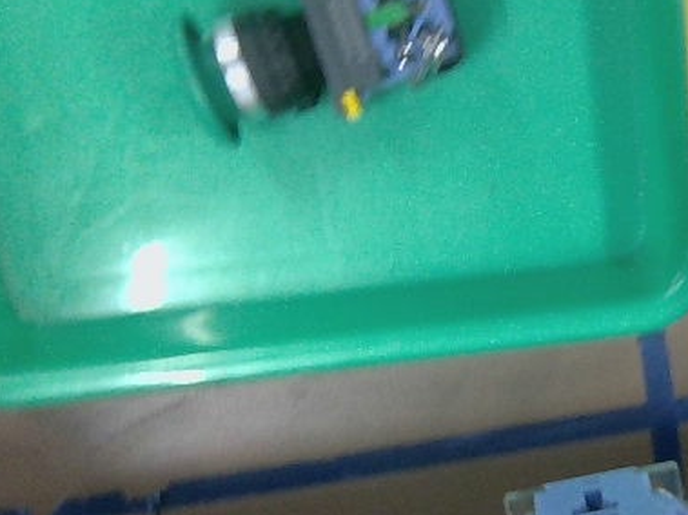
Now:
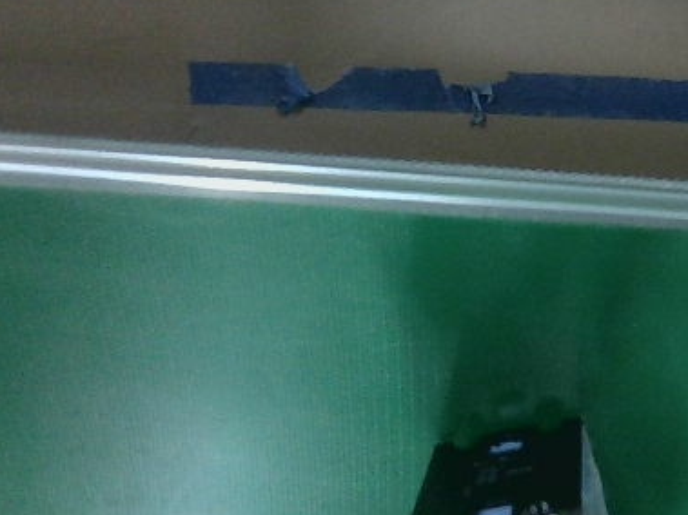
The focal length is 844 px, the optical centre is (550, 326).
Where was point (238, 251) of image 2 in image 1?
out of view
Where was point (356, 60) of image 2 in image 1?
[65, 495]
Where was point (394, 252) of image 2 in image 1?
out of view
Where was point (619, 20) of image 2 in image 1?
[234, 436]
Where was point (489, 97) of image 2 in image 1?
[158, 499]
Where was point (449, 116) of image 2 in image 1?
out of view
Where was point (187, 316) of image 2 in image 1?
out of view
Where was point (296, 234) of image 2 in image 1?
out of view
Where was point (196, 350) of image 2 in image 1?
out of view
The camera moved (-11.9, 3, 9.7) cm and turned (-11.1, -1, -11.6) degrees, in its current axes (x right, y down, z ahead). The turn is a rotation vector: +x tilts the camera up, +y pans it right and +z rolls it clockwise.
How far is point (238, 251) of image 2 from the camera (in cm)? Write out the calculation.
Match in image 1: out of view, so can't triangulate
Estimated depth ≈ 14.4 cm
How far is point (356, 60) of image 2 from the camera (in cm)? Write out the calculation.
Match in image 1: (65, 495)
Lens distortion: small
Corrected for the turn = (65, 495) rotated by (11.1, 1, 11.6) degrees = (81, 233)
Shift in x = 81 − 356 = -275 px
Pixels from centre = 81 − 550 = -469 px
Depth = (focal length × move right − pixels from centre × move ahead) / shift = (844 × (-11.9) − (-469) × 9.7) / (-275) = (-10043.6 − (-4549.3)) / (-275) = -5494.3 / (-275) = 20.0 cm
